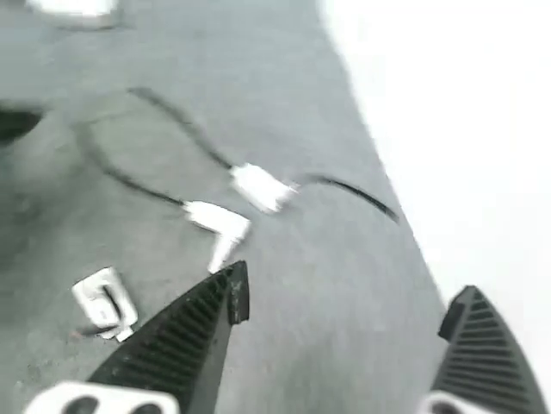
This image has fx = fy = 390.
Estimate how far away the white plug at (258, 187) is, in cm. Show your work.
True size ≈ 6.6 cm
Edges: (230, 170), (283, 203)
Apparent size = √((283 − 230)² + (203 − 170)²) = 62 px
Distance from the camera = focal length × true size / apparent size = 390 × 6.6 / 62 = 41.5 cm
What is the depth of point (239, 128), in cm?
40.8
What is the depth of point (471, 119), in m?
0.411
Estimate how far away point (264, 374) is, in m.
0.364
